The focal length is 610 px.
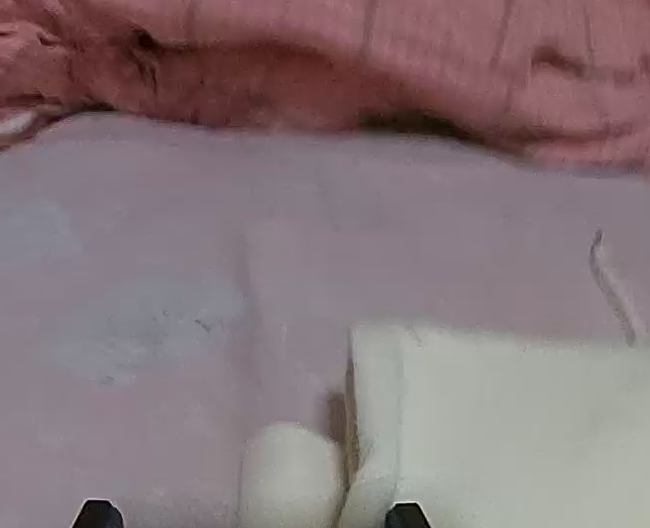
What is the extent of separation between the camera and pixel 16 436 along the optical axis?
166mm

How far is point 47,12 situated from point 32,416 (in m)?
0.316

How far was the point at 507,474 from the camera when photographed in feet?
0.426

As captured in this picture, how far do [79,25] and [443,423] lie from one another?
0.381m

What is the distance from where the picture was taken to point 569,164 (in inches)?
18.63

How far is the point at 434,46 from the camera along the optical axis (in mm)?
410

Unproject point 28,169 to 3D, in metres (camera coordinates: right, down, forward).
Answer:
(-0.191, -0.067, 0.362)

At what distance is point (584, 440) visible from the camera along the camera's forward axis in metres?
0.136

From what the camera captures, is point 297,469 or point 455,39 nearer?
point 297,469

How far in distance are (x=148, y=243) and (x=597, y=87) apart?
41.6 cm

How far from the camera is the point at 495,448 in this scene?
13.4 cm

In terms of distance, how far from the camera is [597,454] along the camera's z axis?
134 millimetres

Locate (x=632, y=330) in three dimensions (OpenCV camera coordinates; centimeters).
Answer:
(15.4, 2.7, 27.4)

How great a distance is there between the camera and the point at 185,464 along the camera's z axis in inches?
6.62

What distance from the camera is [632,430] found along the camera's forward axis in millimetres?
139

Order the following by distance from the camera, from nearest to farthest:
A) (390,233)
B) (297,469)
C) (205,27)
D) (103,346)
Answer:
1. (297,469)
2. (103,346)
3. (390,233)
4. (205,27)

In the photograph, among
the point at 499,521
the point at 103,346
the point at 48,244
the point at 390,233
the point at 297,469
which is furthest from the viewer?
the point at 390,233

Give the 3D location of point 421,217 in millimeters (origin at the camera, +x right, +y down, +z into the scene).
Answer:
(56, -27, 349)

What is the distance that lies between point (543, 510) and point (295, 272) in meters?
0.171

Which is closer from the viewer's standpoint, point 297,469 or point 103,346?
point 297,469

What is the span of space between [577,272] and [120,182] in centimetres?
26.8

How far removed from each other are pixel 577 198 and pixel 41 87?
0.403 meters

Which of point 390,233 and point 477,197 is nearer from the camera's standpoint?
point 390,233
